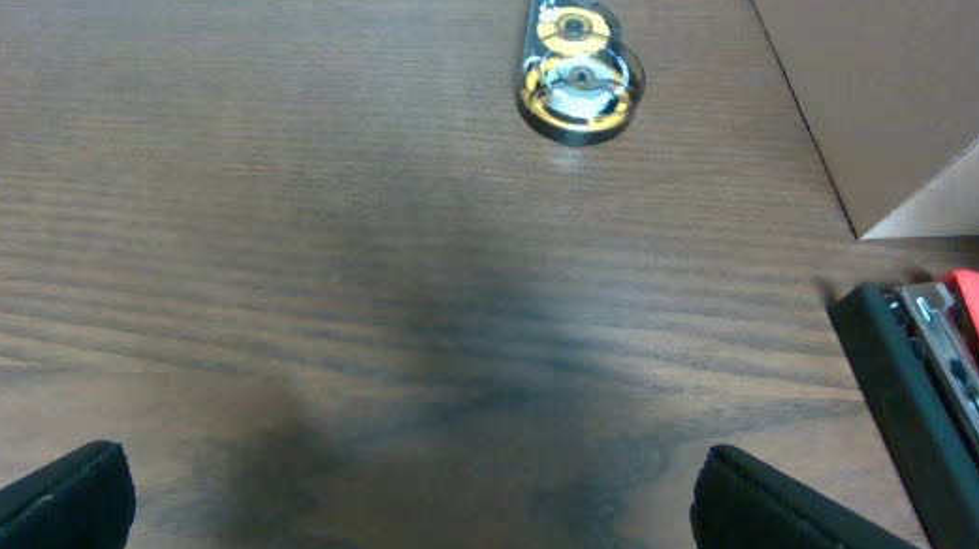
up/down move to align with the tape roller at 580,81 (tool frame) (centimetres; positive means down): -3.2
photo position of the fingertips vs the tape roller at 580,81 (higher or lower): lower
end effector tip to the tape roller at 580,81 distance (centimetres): 17.9
